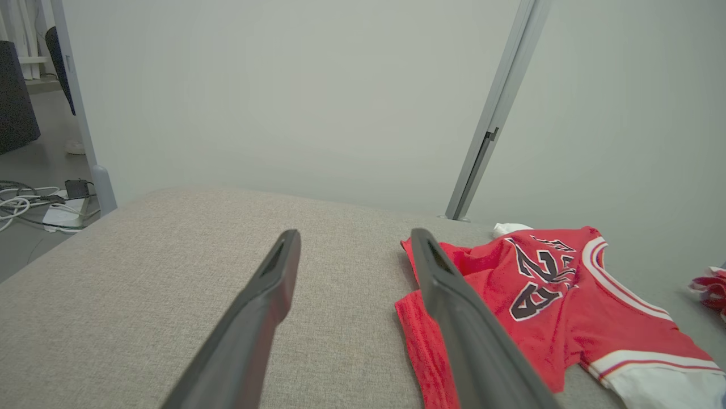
Find the distance between the spot at pixel (140, 350) and the camera. Give it in centimeters.
20.3 cm
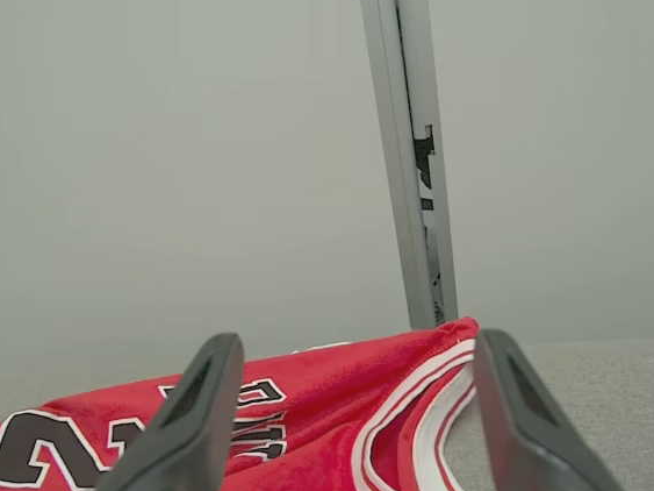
Find the distance between the spot at pixel (366, 56) and the camera. Give it in centimeters.
66.6 cm
